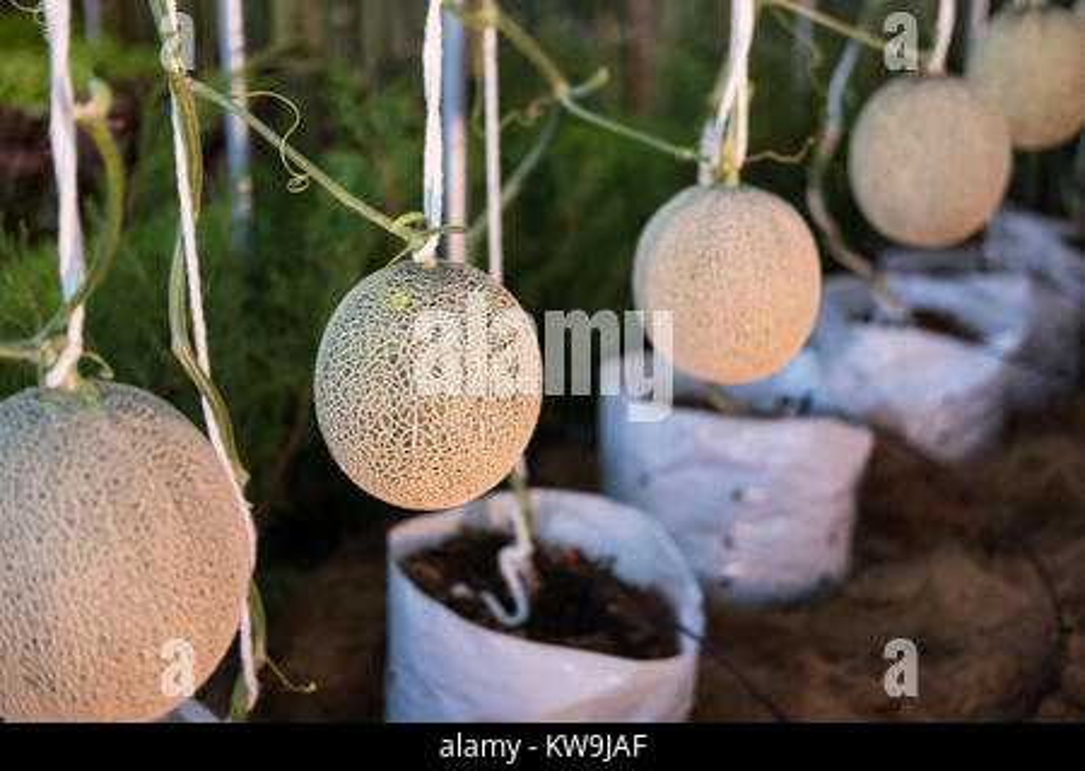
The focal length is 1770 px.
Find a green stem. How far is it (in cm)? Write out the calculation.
Pixel: (324, 177)
Opposite edges: (191, 83), (423, 242)
Size in the image = sqrt((423 - 191)^2 + (242 - 83)^2) = 281 px
True size ≈ 16.1 cm
Depth = focal length * true size / size in the image = 1770 * 16.1 / 281 = 101.4 cm
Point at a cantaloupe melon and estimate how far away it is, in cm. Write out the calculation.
Pixel: (427, 384)
Opposite edges: (415, 507), (442, 263)
Size in the image = sqrt((442 - 415)^2 + (507 - 263)^2) = 245 px
True size ≈ 14.1 cm
Depth = focal length * true size / size in the image = 1770 * 14.1 / 245 = 101.9 cm
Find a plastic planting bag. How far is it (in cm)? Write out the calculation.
Pixel: (522, 666)
Opposite edges: (389, 646), (702, 608)
Size in the image = sqrt((702 - 389)^2 + (646 - 608)^2) = 315 px
True size ≈ 24.0 cm
Depth = focal length * true size / size in the image = 1770 * 24.0 / 315 = 134.9 cm
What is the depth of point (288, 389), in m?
1.57
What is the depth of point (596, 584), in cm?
146.2
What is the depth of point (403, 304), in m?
1.01
